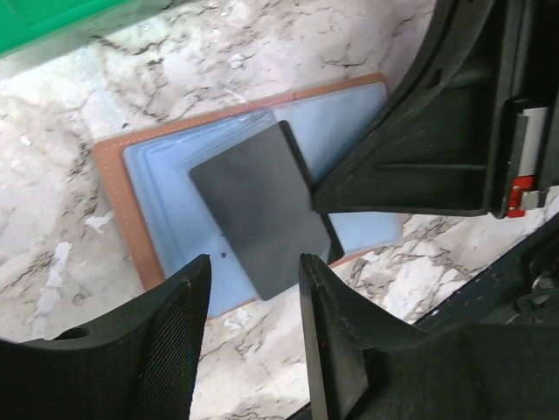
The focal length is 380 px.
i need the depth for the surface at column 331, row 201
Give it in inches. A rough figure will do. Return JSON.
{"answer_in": 8}
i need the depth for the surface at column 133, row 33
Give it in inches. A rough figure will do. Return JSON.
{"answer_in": 6}
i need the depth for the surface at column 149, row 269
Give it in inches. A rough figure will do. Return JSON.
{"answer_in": 7}
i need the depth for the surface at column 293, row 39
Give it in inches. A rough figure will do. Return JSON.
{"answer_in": 8}
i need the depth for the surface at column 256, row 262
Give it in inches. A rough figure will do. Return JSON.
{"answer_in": 8}
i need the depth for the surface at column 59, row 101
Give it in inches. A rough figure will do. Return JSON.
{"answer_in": 6}
